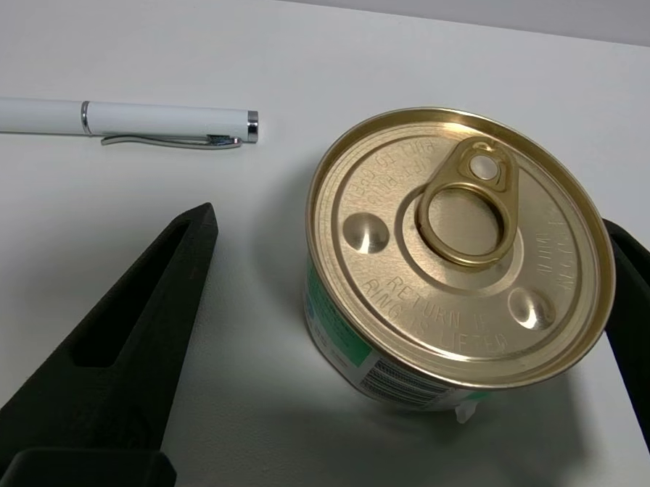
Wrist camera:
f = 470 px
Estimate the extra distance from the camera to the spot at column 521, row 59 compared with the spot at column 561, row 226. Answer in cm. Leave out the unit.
8.2
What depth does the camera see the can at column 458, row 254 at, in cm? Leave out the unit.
8.9
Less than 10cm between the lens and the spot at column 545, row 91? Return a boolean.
False
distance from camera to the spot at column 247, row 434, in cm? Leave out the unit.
10.6
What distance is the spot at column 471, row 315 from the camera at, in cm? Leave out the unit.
8.7
